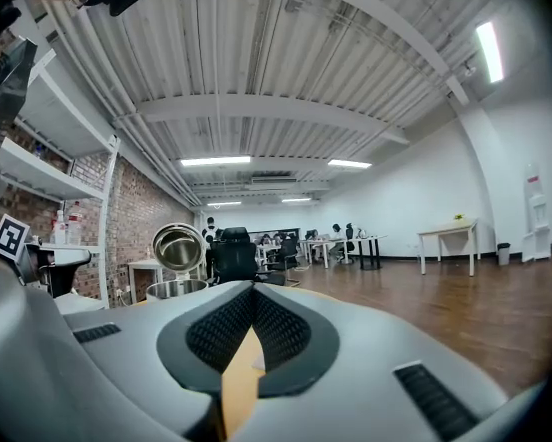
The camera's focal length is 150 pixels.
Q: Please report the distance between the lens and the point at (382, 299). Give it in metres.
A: about 1.73m
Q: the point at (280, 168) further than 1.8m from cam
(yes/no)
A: yes
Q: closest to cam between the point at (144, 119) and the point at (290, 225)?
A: the point at (144, 119)
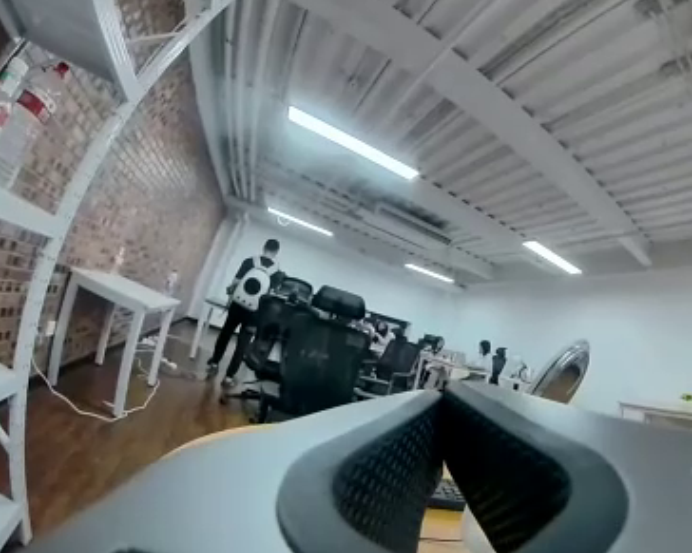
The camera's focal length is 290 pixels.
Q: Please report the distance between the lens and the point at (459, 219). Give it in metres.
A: about 3.40m
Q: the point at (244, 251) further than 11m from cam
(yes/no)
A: no
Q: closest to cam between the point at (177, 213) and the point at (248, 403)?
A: the point at (248, 403)
